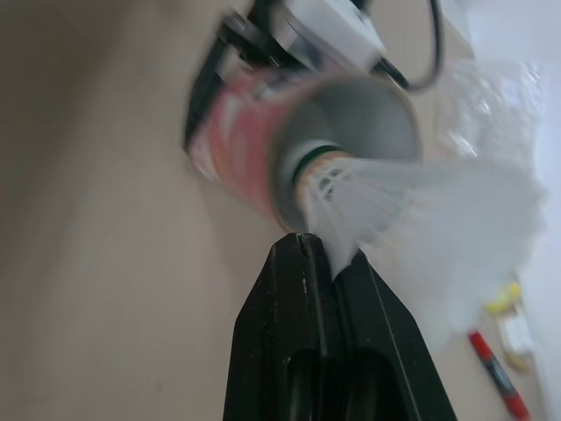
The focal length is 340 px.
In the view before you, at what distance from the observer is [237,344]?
0.061 metres

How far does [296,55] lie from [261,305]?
12.8cm

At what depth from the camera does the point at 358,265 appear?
0.071 m

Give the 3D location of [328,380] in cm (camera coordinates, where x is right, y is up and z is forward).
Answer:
(0.8, -2.8, 5.7)

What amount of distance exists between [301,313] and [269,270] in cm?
1.3

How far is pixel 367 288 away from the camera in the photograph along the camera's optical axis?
6.6cm

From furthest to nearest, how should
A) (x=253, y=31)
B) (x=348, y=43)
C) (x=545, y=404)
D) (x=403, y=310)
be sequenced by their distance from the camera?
1. (x=545, y=404)
2. (x=253, y=31)
3. (x=348, y=43)
4. (x=403, y=310)

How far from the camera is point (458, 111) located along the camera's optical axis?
0.491 m

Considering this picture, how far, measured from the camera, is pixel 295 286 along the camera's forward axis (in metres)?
0.065

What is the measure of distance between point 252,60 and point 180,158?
7.9 centimetres

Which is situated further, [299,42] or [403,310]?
[299,42]

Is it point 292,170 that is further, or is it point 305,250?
point 292,170

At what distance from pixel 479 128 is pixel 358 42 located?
420 mm

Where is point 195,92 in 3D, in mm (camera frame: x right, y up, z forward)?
(-51, 70, 199)

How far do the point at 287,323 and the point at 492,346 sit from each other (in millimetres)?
484

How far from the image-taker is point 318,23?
140mm

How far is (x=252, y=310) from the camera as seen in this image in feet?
0.215

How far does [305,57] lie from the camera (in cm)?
15.5

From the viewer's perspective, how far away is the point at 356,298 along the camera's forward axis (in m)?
0.064

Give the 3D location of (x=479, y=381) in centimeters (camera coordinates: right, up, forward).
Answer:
(22.8, -19.6, 39.0)

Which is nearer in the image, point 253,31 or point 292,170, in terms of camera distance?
point 292,170

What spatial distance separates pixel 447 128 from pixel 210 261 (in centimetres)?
41.2

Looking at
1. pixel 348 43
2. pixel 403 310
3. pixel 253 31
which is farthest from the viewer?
pixel 253 31
